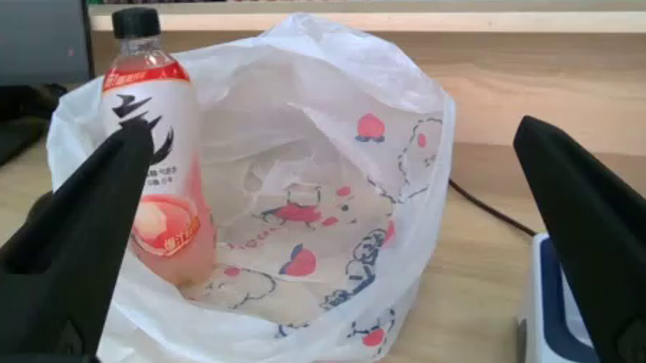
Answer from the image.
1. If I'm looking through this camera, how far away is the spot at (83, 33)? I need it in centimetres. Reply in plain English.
The range from the camera to the spot at (83, 33) is 54.5 centimetres.
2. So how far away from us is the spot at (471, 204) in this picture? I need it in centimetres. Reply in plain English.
Relative to the camera, the spot at (471, 204) sits at a depth of 46.5 centimetres.
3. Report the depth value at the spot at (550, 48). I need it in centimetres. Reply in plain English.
Along the camera's viewing axis, the spot at (550, 48) is 51.9 centimetres out.
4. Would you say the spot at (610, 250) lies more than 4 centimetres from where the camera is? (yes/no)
yes
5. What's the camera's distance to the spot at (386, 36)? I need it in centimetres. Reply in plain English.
The camera is separated from the spot at (386, 36) by 54.9 centimetres.
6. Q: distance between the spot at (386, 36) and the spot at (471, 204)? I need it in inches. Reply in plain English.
A string stretched from the spot at (386, 36) to the spot at (471, 204) would measure 8.7 inches.
